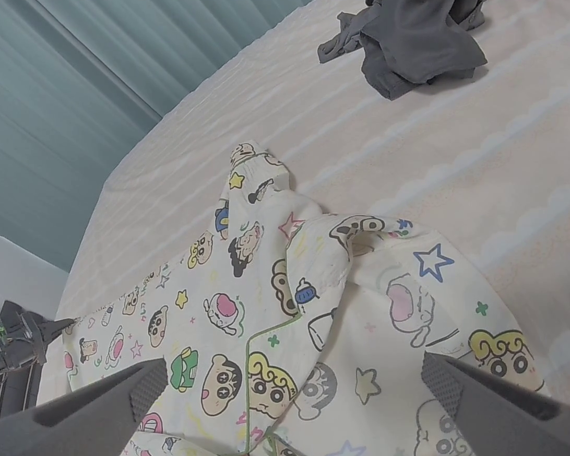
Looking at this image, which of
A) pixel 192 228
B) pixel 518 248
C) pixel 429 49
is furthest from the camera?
pixel 192 228

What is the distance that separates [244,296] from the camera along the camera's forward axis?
25.6cm

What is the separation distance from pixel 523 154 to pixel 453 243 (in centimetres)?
9.4

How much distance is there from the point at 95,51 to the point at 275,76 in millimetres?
1191

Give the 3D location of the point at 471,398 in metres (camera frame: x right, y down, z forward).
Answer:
(0.055, 0.050, 0.061)

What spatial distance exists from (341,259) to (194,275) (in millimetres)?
213

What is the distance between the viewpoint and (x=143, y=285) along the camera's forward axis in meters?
0.39

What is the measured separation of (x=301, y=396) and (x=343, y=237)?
0.12m

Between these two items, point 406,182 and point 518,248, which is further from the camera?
point 406,182

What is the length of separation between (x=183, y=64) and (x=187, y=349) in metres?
1.44

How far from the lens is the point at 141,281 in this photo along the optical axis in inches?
15.91

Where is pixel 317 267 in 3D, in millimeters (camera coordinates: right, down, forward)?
(21, 26, 179)

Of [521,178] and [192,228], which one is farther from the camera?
[192,228]

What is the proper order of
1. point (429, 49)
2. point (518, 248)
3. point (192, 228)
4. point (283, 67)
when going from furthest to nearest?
point (283, 67), point (192, 228), point (429, 49), point (518, 248)

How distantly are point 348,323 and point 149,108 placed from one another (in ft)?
5.18

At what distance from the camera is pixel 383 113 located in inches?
10.95

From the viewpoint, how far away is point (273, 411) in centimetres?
16.5

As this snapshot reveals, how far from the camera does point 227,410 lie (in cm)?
19.7

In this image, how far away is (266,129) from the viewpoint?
42.2 cm

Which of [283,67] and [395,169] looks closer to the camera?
[395,169]

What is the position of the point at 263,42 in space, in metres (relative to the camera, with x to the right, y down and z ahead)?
(-0.077, -0.662, 0.846)

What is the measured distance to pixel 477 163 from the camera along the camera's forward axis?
7.18 inches

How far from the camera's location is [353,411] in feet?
0.48
